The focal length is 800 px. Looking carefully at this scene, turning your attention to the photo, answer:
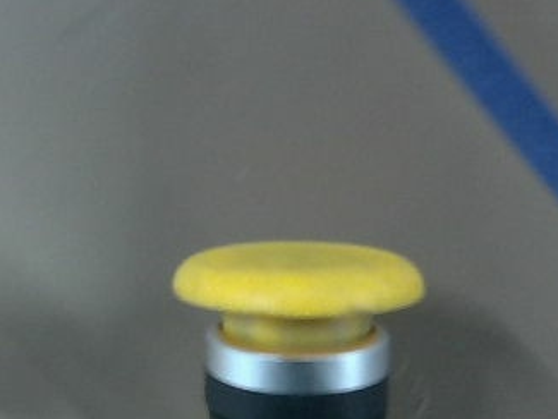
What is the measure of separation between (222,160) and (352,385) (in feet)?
0.224

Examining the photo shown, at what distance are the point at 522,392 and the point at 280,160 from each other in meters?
0.073

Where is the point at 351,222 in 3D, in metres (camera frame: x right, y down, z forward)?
(0.015, 0.003, 0.170)

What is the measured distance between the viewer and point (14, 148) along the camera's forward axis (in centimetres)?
16.7

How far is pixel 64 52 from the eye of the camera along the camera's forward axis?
0.166 meters

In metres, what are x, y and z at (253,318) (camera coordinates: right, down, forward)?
(-0.004, 0.016, 0.119)

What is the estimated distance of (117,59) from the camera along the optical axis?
0.166m

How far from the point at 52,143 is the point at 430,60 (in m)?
0.080

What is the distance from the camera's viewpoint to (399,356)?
174 millimetres

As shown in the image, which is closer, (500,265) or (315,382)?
(315,382)

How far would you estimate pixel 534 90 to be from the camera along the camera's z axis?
168 mm

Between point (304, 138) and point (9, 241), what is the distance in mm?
67

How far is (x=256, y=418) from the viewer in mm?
114

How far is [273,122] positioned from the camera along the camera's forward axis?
168mm

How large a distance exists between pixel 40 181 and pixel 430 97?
0.084 meters

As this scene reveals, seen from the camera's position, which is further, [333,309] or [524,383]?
[524,383]

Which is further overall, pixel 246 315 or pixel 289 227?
pixel 289 227

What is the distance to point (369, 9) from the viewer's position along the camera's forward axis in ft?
0.545

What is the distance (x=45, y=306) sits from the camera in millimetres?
171

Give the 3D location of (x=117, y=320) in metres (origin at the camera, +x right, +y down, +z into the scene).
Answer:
(-0.035, 0.024, 0.172)

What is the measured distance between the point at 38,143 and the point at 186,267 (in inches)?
2.20
